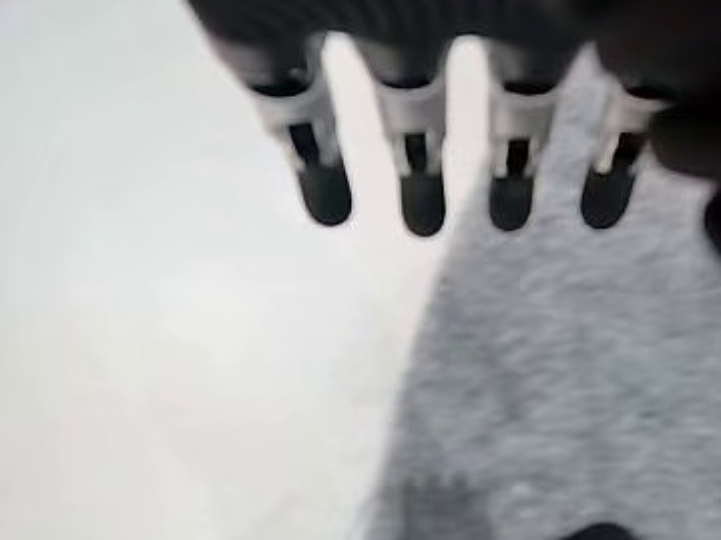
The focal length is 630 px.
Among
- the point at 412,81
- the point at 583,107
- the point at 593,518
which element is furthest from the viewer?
the point at 583,107

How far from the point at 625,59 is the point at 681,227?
678 mm

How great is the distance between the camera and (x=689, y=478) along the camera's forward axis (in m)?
0.534

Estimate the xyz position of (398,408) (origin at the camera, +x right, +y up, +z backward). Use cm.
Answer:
(3.9, -14.7, -65.2)

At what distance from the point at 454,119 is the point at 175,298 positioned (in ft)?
1.323

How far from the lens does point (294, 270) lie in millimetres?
771

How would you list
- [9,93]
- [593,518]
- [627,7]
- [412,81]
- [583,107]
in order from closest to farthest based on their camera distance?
[627,7] → [412,81] → [593,518] → [583,107] → [9,93]

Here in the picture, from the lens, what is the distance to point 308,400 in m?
0.687

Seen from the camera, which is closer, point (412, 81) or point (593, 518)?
point (412, 81)

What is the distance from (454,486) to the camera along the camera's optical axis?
596 mm

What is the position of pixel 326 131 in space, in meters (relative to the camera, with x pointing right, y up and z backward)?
(-0.006, 0.026, -0.127)

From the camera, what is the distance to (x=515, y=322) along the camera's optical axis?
0.660m

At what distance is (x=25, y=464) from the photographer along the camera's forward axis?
29.61 inches

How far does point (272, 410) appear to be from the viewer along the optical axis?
0.694m

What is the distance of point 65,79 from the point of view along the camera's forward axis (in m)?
1.039

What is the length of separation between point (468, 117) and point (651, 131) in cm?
76.1

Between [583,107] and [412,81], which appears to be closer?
[412,81]

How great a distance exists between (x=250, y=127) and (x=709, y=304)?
615mm

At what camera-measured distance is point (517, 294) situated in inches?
26.56

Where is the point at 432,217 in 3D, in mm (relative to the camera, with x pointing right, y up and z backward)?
(18, 13, -160)

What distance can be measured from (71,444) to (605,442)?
1.921 ft

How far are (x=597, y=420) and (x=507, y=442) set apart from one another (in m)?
0.094

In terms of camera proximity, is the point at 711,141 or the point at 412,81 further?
the point at 412,81
